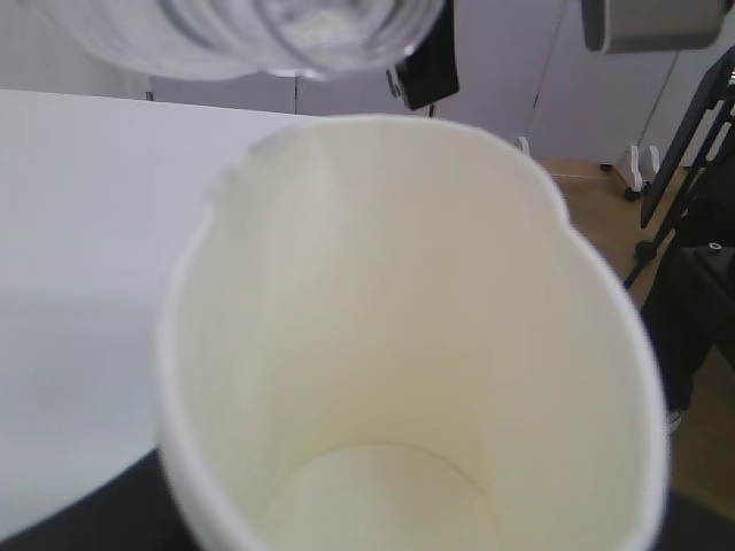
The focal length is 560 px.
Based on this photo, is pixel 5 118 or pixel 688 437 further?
pixel 688 437

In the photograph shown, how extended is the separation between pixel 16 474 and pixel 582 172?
206.7 cm

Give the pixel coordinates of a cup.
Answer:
[402,346]

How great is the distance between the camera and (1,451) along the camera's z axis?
214 millimetres

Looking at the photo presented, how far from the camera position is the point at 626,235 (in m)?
1.769

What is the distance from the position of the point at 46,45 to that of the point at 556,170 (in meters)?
1.586

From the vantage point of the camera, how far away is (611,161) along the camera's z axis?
2024 mm

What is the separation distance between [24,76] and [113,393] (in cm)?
88.6

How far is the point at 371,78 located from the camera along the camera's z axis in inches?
63.48

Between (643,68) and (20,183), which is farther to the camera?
(643,68)

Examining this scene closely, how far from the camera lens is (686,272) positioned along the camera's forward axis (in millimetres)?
334

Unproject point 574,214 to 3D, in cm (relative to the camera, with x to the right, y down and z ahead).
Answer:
(67.1, -13.9, 183.7)

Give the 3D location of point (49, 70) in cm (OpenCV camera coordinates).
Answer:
(-55.2, -32.4, 99.1)

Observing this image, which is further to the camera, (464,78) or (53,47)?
(464,78)

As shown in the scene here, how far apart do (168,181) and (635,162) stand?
1.950 meters

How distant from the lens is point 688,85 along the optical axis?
6.173 ft

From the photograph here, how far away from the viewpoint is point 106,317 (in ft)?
0.901

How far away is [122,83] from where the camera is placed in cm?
131.0
